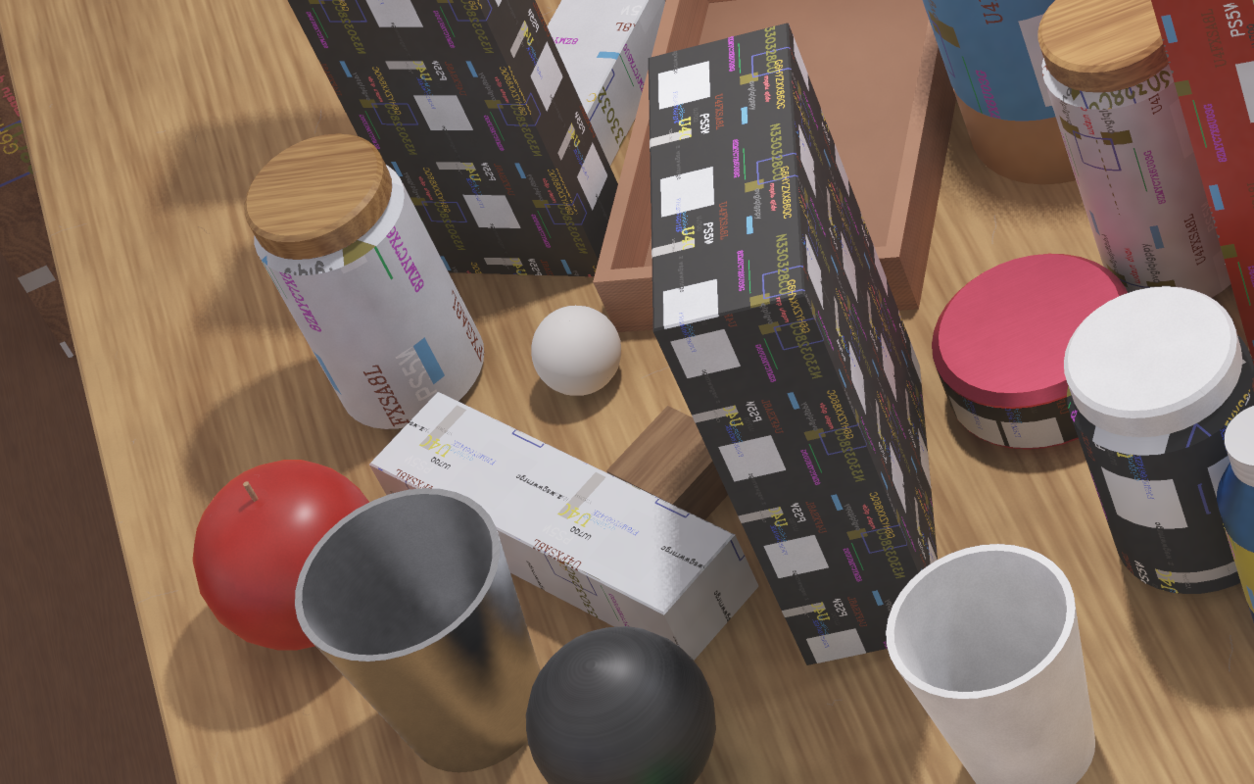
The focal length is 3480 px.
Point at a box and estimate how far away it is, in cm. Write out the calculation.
Location: (577, 525)
Opposite edges: (535, 585), (591, 466)
Span in pixels = √((591 - 535)² + (585 - 466)²) = 132 px
Physical span ≈ 5.6 cm
Depth = focal length × physical span / span in pixels = 3480 × 5.6 / 132 = 147.6 cm
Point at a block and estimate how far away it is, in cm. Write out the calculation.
Location: (672, 465)
Opposite edges: (639, 435), (715, 507)
Span in pixels = √((715 - 639)² + (507 - 435)²) = 105 px
Physical span ≈ 4.6 cm
Depth = focal length × physical span / span in pixels = 3480 × 4.6 / 105 = 152.5 cm
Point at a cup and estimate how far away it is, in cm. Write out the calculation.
Location: (990, 645)
Opposite edges: (906, 682), (1081, 656)
Span in pixels = √((1081 - 906)² + (682 - 656)²) = 177 px
Physical span ≈ 6.5 cm
Depth = focal length × physical span / span in pixels = 3480 × 6.5 / 177 = 127.8 cm
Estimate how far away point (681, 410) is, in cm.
151.8
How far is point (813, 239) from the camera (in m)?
1.292
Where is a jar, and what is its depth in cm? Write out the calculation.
Location: (1161, 429)
Opposite edges: (1158, 287), (1158, 588)
Span in pixels = 588 - 287 = 301 px
Physical span ≈ 12.2 cm
Depth = focal length × physical span / span in pixels = 3480 × 12.2 / 301 = 141.0 cm
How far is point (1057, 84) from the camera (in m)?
1.390
